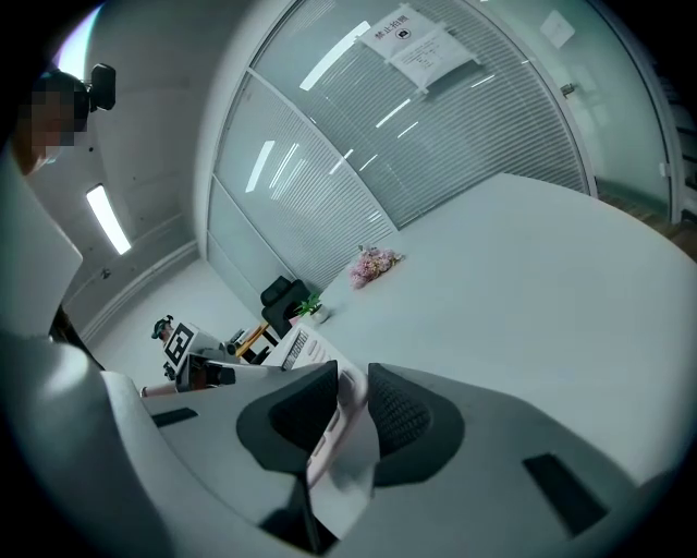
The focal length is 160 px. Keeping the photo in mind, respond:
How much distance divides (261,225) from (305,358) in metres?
1.63

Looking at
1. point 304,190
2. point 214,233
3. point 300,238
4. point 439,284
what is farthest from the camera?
point 214,233

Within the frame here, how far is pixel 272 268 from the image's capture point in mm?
1754

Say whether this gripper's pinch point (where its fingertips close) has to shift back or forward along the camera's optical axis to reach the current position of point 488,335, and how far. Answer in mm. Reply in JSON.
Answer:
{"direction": "forward", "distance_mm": 40}

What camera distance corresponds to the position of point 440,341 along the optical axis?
0.616 feet

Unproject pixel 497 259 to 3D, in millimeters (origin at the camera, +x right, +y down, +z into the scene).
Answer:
(239, -36, 217)

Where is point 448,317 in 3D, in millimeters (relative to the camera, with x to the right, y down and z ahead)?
(136, 50, 210)

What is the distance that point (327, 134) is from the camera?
0.76 m

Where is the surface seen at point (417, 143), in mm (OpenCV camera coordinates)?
(324, -679, 633)

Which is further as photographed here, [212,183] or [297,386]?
[212,183]

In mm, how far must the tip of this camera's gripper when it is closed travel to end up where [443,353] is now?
137

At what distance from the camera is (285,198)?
114.6cm

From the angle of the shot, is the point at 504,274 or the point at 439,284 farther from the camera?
the point at 439,284

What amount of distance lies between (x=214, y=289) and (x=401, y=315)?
12.598 ft

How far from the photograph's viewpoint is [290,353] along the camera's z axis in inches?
7.31

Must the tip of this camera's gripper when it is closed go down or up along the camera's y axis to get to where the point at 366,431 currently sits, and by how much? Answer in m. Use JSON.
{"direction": "down", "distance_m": 0.115}

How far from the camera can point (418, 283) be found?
1.097ft

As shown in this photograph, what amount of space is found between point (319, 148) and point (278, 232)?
0.82 meters

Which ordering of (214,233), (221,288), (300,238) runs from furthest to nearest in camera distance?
(221,288), (214,233), (300,238)

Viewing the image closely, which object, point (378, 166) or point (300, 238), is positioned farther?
point (300, 238)

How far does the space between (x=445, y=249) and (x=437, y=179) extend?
58.3 cm

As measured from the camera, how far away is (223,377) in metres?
0.15

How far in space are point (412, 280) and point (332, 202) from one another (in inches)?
34.06

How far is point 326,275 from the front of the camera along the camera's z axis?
143.2 cm

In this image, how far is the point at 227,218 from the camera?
1640 mm

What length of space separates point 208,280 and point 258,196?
272.0 cm

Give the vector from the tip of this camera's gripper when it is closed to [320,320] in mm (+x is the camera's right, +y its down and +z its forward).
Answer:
(-92, 73, 410)
